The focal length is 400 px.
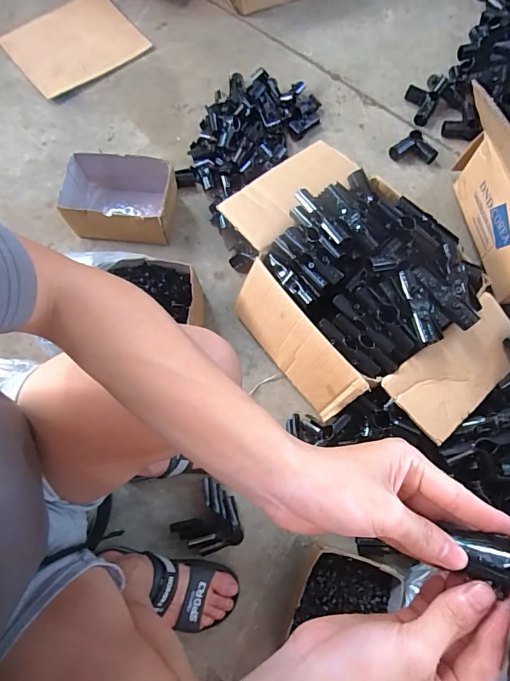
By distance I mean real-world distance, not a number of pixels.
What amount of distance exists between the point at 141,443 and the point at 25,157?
0.922 metres

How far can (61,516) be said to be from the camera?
0.494 metres

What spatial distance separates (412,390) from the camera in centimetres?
65.3

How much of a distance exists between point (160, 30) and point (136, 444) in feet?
3.907

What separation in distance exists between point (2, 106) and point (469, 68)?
45.02 inches

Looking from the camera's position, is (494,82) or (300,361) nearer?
(300,361)

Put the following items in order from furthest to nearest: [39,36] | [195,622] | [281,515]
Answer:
[39,36] → [195,622] → [281,515]

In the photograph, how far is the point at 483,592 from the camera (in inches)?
9.05

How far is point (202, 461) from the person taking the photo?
276mm

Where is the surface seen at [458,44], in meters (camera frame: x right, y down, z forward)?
(0.532, -0.765, 1.089)

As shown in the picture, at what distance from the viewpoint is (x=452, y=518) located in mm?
259

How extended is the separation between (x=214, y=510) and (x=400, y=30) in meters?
1.272

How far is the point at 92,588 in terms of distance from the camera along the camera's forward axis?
1.426ft

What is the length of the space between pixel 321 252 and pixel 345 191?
144 mm

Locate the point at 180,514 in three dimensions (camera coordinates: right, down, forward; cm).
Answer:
(-13.4, 31.4, 70.9)

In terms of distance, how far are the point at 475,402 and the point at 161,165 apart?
2.475ft

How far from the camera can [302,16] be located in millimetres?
1123

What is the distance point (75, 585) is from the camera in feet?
1.420

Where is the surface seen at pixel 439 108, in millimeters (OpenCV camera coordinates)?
(443, -552, 992)

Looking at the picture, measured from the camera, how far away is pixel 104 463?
1.359ft

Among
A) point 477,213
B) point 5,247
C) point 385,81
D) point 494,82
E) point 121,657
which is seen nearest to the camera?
point 5,247

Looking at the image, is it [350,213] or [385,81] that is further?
[385,81]

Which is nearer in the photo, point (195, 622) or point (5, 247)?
point (5, 247)
